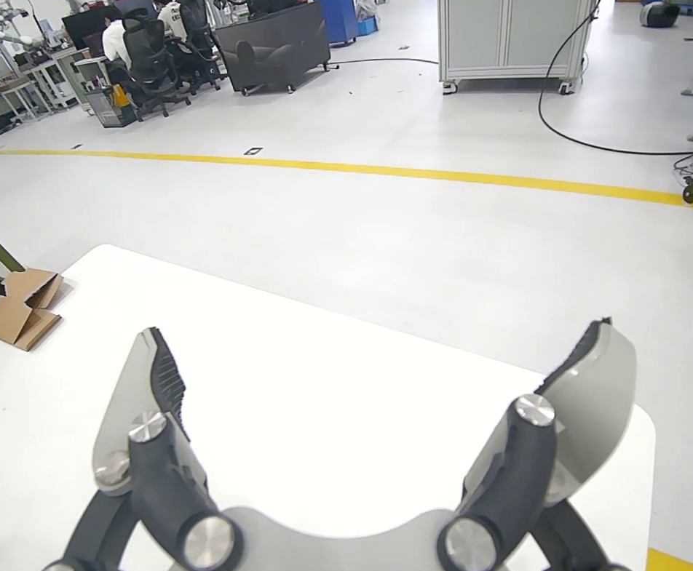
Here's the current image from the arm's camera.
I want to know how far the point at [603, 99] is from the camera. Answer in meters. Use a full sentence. The point at [603, 99] has a depth from the camera of 2.25 meters.
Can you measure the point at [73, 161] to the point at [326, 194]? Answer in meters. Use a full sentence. The actual distance between the point at [73, 161] and the point at [326, 194] is close to 1.91 meters.
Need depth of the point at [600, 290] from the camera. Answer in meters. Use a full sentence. Looking through the camera, the point at [600, 290] is about 1.15 meters away.
